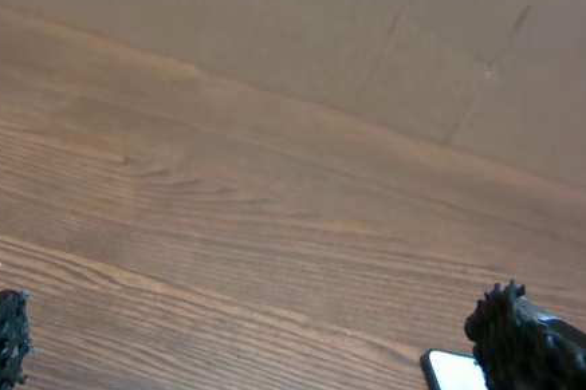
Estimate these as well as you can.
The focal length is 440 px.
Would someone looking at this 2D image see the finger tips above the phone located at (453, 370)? Yes
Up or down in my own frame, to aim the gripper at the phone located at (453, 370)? Down
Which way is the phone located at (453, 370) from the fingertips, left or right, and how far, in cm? 14cm to the right
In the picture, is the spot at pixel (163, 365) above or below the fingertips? Below
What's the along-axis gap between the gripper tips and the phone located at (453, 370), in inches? Approximately 5in
